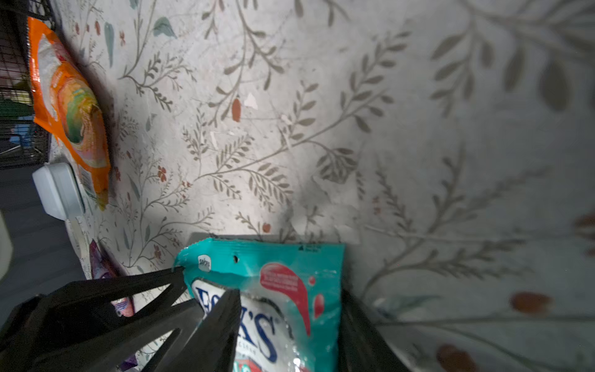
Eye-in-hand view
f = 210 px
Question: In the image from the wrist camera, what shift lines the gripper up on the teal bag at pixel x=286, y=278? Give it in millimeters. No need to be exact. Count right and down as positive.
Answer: -2, -10

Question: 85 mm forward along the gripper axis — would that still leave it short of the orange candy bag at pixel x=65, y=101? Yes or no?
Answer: yes

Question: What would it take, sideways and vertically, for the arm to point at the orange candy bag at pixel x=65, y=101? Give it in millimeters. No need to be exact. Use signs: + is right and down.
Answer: -213, -64

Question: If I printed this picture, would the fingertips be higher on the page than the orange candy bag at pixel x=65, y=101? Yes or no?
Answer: no

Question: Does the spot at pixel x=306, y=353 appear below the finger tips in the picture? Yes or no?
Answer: yes

